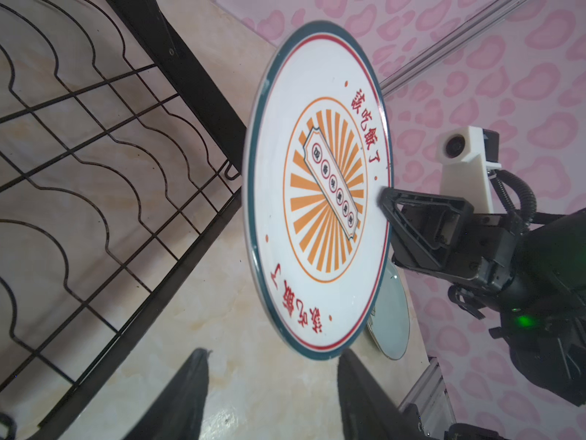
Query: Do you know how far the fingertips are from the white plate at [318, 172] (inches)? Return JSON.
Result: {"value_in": 3.9}
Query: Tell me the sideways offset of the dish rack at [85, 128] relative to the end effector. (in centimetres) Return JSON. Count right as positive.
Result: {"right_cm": -16.3}
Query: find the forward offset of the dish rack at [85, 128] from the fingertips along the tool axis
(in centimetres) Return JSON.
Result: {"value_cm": 17.2}
